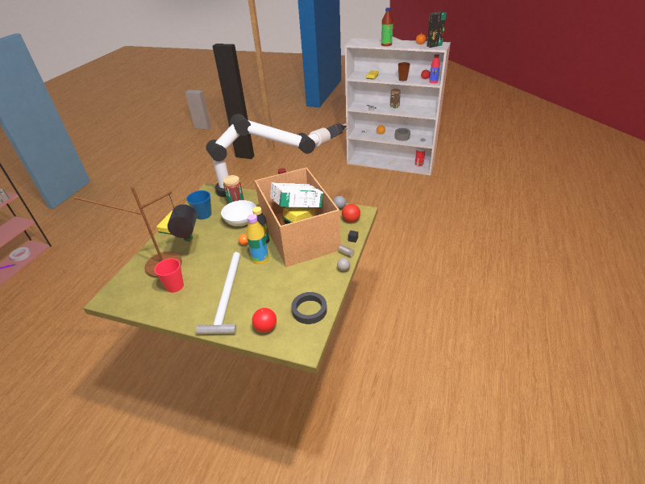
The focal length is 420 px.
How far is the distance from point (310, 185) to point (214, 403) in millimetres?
1034

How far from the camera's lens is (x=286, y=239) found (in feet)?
4.350

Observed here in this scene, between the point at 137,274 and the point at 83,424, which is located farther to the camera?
the point at 83,424

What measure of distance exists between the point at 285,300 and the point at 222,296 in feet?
0.628

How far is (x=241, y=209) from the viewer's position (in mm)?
1632

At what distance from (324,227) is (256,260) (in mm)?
253

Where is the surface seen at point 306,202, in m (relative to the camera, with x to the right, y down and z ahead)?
(-0.052, -0.133, 1.400)

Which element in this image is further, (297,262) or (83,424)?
(83,424)

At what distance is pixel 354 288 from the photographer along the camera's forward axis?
7.510ft

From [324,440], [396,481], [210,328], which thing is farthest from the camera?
[324,440]

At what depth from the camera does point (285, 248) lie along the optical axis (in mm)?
1345

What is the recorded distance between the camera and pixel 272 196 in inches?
57.04

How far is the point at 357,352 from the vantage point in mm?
1976

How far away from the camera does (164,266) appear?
52.41 inches

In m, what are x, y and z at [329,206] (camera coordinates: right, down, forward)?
(0.023, -0.121, 1.413)

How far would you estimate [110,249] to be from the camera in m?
2.658

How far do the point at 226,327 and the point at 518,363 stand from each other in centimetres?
137.7

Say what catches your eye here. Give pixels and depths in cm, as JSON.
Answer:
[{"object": "cup", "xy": [172, 279], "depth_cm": 129.3}, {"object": "sponge", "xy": [297, 214], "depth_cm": 140.3}, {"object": "bottle", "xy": [256, 240], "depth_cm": 134.7}]
